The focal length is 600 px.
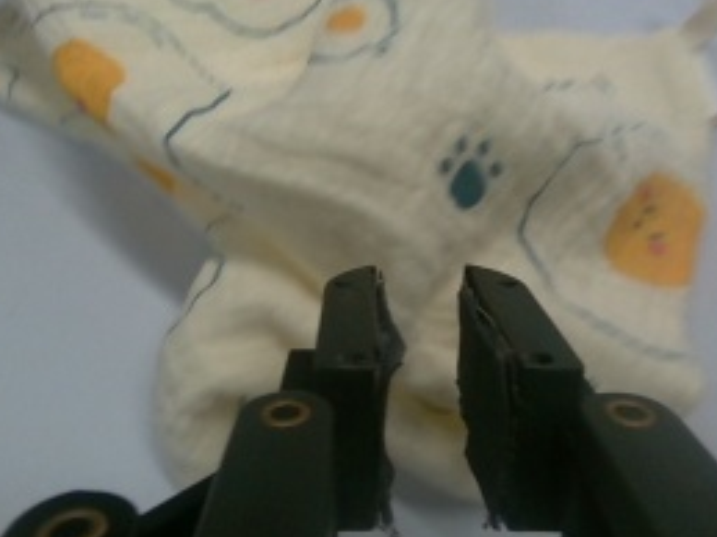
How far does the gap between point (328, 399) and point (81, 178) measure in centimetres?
15.9

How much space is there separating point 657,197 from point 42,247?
181 mm

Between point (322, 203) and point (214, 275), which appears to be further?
point (214, 275)

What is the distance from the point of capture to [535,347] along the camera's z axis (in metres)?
0.08

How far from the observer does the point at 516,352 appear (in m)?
0.08

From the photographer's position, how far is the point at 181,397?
0.14 metres

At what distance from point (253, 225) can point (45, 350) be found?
0.07m

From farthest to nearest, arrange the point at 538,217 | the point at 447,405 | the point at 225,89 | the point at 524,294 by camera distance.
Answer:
the point at 225,89
the point at 538,217
the point at 447,405
the point at 524,294

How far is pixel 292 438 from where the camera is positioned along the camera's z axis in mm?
66

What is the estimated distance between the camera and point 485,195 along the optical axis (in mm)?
142

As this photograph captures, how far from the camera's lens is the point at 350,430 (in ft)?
0.25

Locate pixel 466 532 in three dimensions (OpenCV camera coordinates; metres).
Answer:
(0.025, 0.061, 0.136)

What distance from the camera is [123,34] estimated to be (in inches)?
7.58

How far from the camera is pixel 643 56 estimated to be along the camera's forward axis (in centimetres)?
20.9

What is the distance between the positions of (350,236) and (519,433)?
0.227 ft

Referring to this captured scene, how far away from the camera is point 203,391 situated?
13.5 centimetres

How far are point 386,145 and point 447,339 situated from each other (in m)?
0.04

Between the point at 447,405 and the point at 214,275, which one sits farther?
the point at 214,275

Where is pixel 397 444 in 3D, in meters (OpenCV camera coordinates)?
(0.008, 0.037, 0.126)

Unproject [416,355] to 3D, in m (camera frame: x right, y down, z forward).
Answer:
(0.013, 0.019, 0.129)

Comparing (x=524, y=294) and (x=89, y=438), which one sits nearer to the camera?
(x=524, y=294)

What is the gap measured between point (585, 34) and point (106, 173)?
17.6cm

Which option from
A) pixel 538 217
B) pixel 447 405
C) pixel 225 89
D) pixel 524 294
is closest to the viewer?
pixel 524 294
